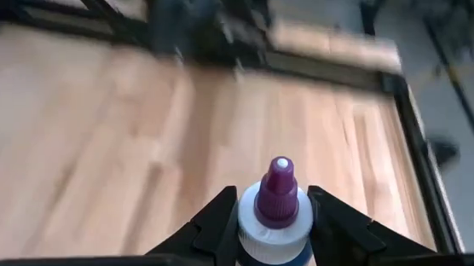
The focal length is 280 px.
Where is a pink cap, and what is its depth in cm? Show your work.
Pixel: (276, 201)
Edge pixels: (258, 192), (296, 192)
Size in the image = 296 - 258 = 38 px
Actual size ~ 1.2 cm
Depth = focal length * actual size / size in the image = 280 * 1.2 / 38 = 8.8 cm
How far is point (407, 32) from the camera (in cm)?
238.9
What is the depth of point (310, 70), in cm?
53.3
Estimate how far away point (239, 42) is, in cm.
47.5
